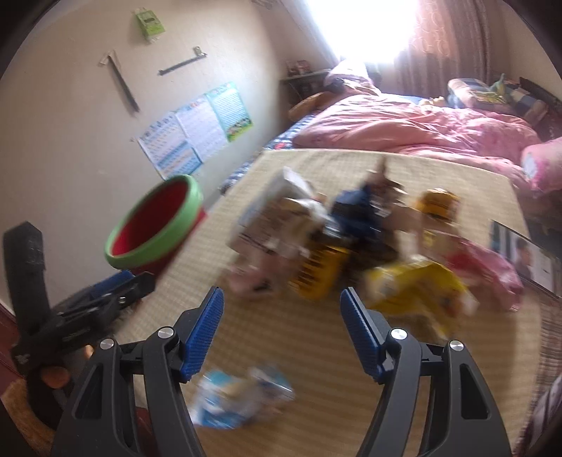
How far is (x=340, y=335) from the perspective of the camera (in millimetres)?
182

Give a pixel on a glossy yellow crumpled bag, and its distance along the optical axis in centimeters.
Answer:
(413,284), 14.6 centimeters

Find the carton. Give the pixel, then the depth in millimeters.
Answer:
(281, 196), 214 millimeters

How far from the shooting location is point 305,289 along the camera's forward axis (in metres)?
0.196

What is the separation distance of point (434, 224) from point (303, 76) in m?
2.734

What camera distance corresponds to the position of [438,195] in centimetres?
20.8

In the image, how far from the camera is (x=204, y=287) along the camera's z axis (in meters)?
0.266

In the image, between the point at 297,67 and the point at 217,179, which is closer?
the point at 217,179

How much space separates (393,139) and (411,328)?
33.11 inches

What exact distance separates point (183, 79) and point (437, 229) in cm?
197.1

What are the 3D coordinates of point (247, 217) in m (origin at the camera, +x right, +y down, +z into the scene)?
(-0.038, -0.024, 0.244)

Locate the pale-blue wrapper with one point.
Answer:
(239, 397)

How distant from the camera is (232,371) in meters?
0.185

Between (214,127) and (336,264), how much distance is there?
6.454 feet

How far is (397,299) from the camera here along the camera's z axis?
15.2 centimetres

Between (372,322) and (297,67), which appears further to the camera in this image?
(297,67)

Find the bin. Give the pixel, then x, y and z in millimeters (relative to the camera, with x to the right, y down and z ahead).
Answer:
[154, 225], at (-313, -32, 470)

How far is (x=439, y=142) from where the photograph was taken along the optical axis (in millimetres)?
680

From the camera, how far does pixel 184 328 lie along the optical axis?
0.077m

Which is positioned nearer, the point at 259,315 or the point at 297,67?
the point at 259,315

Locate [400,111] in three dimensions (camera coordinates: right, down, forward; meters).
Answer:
(0.621, -0.657, 0.859)
